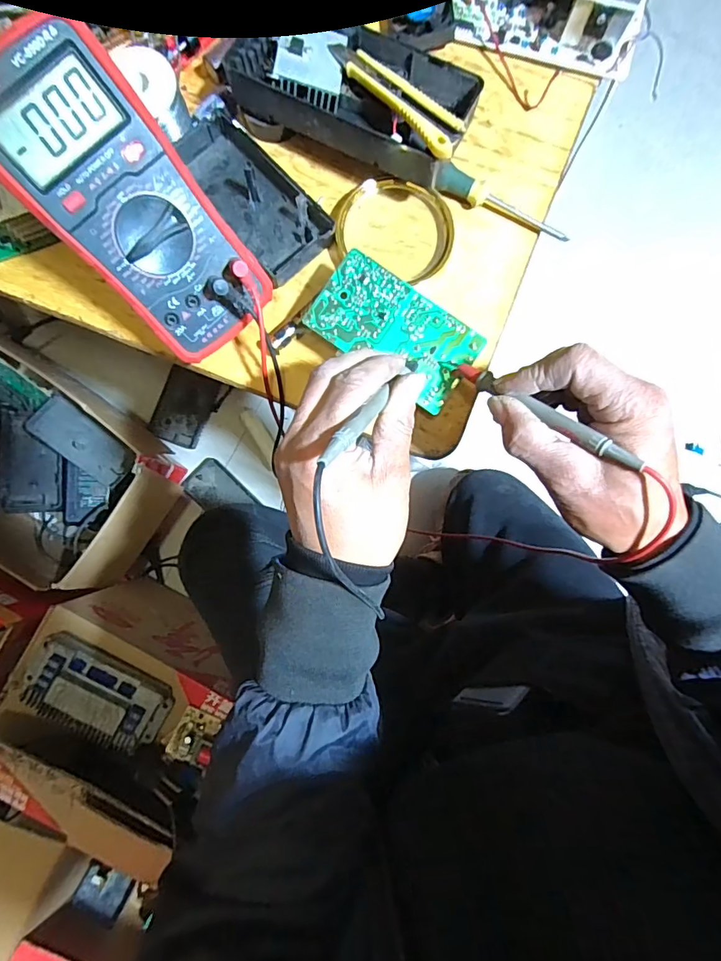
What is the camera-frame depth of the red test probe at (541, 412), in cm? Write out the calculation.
Edge pixels: (458, 366), (642, 470)
Real size parallel to the image plane ~ 12.7 cm
Size in pixels = sqrt((642 - 458)**2 + (470 - 366)**2) = 211 px
Focal length ~ 480 px
Distance from the camera = focal length * real size / size in pixels = 480 * 12.7 / 211 = 28.9 cm
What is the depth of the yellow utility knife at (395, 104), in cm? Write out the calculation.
Edge pixels: (329, 46), (452, 157)
Real size parallel to the image plane ~ 11.3 cm
Size in pixels = sqrt((452 - 329)**2 + (157 - 46)**2) = 166 px
Distance from the camera = focal length * real size / size in pixels = 480 * 11.3 / 166 = 32.7 cm
